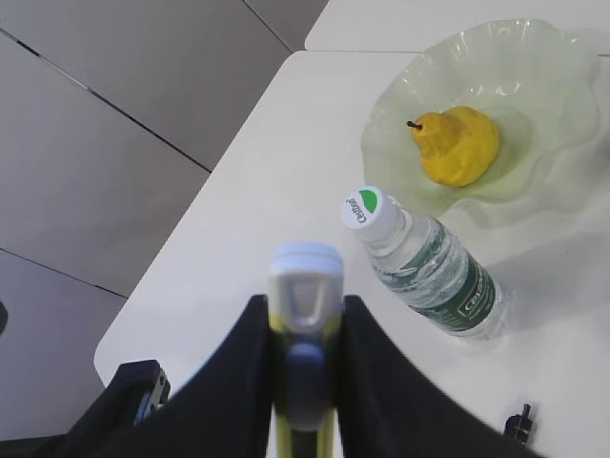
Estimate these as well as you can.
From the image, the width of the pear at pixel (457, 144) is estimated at 7.2 centimetres.
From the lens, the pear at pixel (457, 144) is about 41.8 centimetres away.
